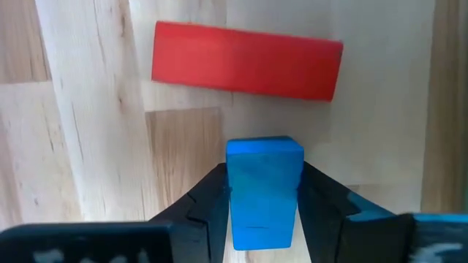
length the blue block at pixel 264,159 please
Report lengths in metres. 0.052
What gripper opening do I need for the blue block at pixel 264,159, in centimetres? 2.7
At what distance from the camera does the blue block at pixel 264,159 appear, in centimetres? 9.2
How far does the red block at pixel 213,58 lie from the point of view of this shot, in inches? 3.7
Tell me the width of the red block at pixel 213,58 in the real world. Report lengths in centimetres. 2.3
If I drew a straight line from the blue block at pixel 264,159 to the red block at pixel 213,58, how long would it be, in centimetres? 4.5
